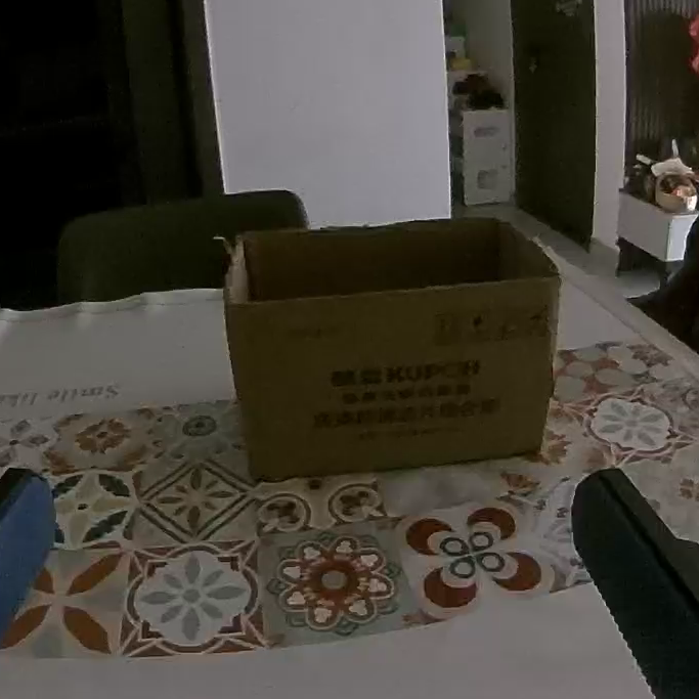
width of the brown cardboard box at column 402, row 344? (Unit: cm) I'd put it at 22.2 centimeters.
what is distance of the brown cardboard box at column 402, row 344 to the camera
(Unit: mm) Estimated at 416 millimeters.
